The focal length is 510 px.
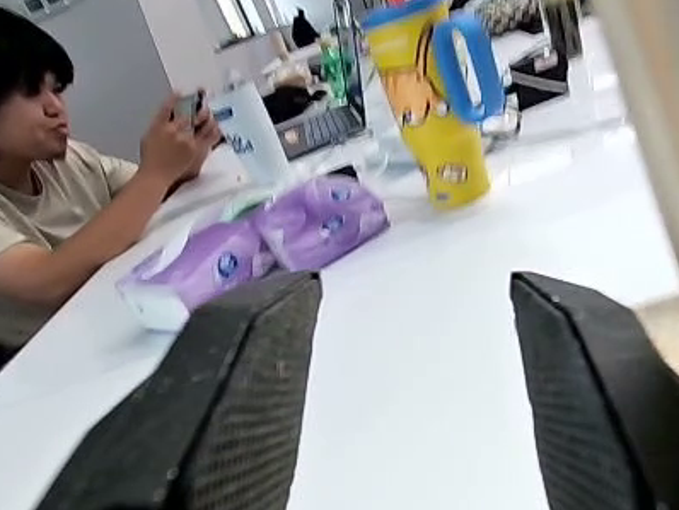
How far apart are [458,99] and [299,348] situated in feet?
1.453

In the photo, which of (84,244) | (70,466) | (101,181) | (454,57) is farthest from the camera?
(101,181)

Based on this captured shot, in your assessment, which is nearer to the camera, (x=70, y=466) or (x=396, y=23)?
(x=70, y=466)

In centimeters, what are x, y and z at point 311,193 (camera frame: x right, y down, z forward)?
(-2.8, -6.4, 54.6)

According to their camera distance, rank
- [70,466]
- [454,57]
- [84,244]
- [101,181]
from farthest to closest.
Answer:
[101,181], [84,244], [454,57], [70,466]

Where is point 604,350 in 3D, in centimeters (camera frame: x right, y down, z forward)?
(3.4, 1.2, 6.2)

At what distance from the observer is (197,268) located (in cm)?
52.0

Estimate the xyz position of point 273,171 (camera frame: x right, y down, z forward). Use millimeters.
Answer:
(-113, -148, 934)

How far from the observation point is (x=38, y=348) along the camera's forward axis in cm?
65.2

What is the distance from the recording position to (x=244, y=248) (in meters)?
0.556

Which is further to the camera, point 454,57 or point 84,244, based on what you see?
point 84,244

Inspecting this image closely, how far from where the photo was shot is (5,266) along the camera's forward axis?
0.859 m

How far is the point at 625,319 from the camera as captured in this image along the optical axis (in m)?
0.067

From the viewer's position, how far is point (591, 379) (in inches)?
2.35

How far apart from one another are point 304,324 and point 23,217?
103.0 cm

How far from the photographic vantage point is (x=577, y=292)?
0.076 meters

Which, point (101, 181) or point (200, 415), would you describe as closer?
point (200, 415)

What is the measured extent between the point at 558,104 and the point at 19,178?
0.951m

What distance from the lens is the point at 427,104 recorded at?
1.618 feet

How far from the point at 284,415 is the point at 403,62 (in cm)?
45.5

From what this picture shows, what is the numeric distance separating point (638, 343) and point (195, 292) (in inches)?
19.14

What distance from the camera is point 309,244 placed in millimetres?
534

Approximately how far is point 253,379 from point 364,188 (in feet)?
1.622
